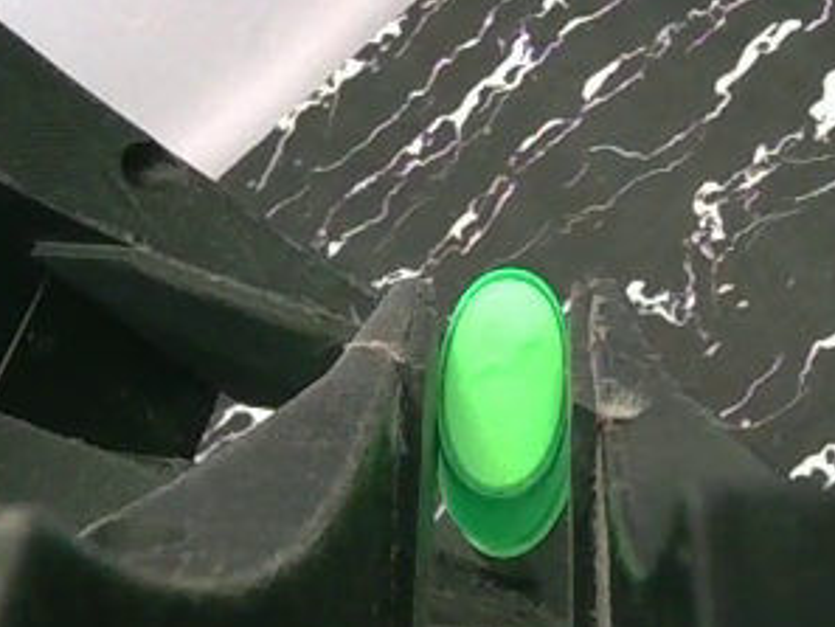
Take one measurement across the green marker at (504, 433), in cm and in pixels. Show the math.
Actual size: about 3.2 cm
Edges: (504, 271), (504, 558)
Size in the image = 558 - 271 = 287 px
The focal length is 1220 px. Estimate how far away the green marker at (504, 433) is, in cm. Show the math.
Distance = focal length * actual size / size in the image = 1220 * 3.2 / 287 = 13.6 cm
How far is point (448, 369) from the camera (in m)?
0.137
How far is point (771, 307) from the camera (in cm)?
51.6
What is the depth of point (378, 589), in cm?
10.7
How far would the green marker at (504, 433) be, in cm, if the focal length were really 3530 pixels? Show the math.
Distance = focal length * actual size / size in the image = 3530 * 3.2 / 287 = 39.4 cm
